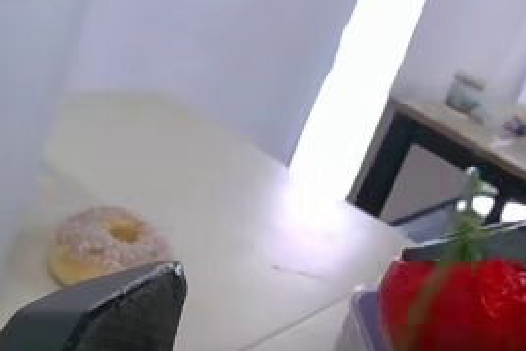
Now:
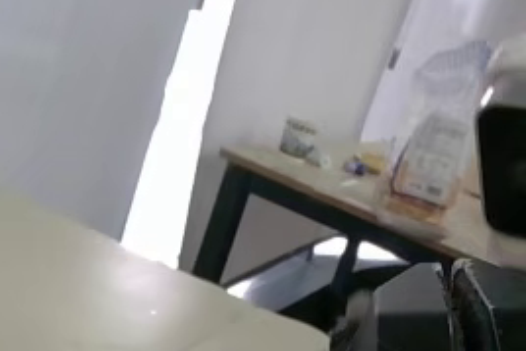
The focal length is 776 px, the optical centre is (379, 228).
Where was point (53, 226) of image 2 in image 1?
[249, 156]
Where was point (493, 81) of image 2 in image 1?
moved
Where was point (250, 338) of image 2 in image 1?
hidden
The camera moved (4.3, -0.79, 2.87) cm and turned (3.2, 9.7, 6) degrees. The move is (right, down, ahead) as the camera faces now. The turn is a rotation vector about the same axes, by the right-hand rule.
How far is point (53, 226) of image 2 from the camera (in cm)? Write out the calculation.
In image 1: (249, 156)
Lens distortion: small
Without the rotation = (249, 156) rotated by (-3.2, -9.7, -6) degrees = (105, 219)
Shift in x = 105 - 53 = 52 px
Pixels from centre = 105 - 379 = -274 px
Depth = (focal length * move right - pixels from centre * move ahead) / shift = (776 * 4.3 - (-274) * 2.87) / 52 = (3336.8 - (-786.38)) / 52 = 4123.18 / 52 = 79.3 cm
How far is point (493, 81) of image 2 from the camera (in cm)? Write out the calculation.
In image 1: it moved, so can't triangulate
Estimated depth ~ 16.6 cm
